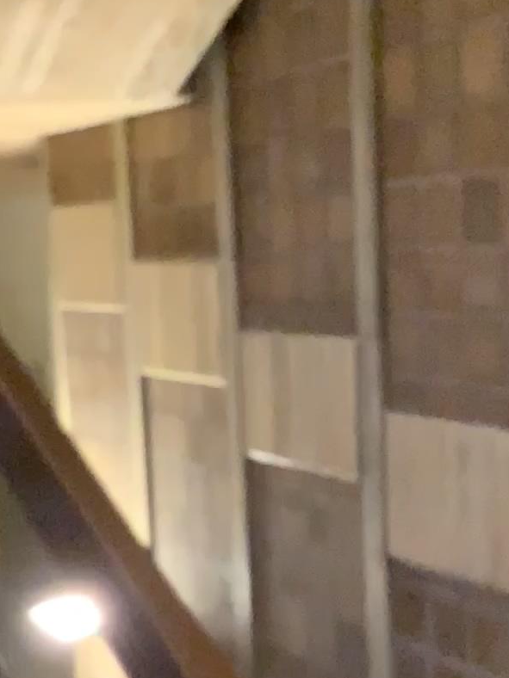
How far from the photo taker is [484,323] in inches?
194

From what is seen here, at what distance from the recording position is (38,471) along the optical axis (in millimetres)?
1687

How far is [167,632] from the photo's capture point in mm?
1442

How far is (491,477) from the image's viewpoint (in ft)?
16.2
